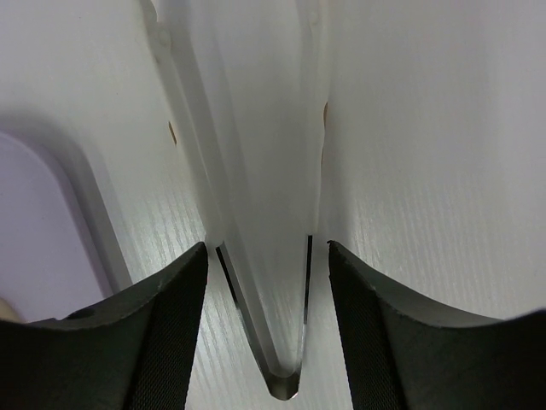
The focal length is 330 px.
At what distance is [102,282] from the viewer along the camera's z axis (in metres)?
0.152

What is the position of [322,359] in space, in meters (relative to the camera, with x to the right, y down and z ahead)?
(0.025, 0.074, 0.161)

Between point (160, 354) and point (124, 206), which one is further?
point (124, 206)

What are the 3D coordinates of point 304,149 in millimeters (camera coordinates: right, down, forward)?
(14, -24, 142)

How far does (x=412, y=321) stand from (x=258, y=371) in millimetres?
118

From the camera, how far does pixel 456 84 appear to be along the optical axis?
13.7 centimetres

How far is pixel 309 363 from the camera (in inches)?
6.35

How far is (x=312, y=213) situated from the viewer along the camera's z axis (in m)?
0.147

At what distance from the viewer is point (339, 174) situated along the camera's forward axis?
14.4 cm

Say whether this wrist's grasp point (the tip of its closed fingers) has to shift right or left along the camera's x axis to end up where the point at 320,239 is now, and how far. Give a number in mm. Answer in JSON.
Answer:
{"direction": "right", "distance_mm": 24}

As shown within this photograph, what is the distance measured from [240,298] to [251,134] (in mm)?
75

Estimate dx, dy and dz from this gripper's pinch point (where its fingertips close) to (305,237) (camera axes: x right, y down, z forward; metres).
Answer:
(0.017, -0.007, 0.000)

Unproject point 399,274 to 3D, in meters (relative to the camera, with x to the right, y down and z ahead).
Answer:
(0.059, 0.031, 0.152)

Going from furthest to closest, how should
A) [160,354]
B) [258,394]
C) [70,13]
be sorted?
[258,394]
[70,13]
[160,354]

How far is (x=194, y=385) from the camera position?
0.539 feet

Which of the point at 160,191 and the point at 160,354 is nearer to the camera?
the point at 160,354

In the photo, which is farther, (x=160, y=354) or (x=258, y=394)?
(x=258, y=394)

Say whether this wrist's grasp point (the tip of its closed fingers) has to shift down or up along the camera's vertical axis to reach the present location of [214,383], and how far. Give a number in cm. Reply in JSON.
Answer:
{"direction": "down", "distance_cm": 6.7}

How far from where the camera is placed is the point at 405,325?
0.065 m

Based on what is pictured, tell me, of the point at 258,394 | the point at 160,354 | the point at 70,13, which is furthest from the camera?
the point at 258,394

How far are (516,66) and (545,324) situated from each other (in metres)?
0.141

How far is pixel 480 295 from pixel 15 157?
218 mm

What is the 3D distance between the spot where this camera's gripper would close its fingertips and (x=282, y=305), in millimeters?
28

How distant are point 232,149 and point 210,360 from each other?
0.334ft

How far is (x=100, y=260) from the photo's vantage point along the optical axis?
5.94 inches

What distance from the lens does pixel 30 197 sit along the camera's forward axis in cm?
14.6

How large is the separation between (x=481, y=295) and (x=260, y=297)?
10.3cm
